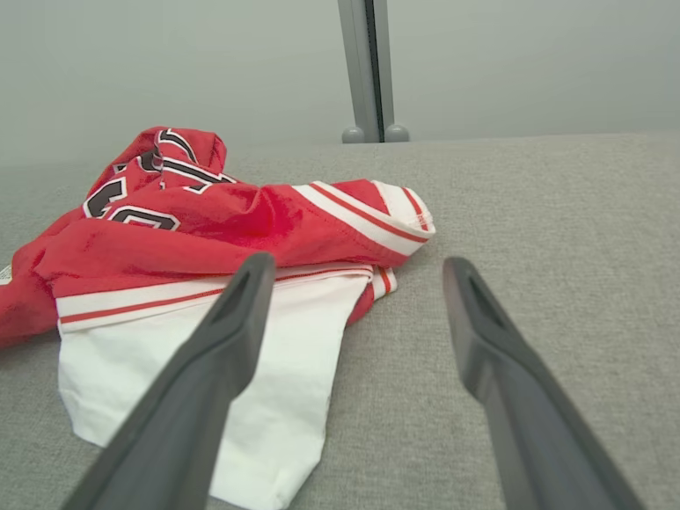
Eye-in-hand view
point x=25, y=382 depth from viewpoint (millimeters): 237
depth at point x=555, y=323 (millimeters): 211
point x=355, y=246 camera depth (millimeters): 229
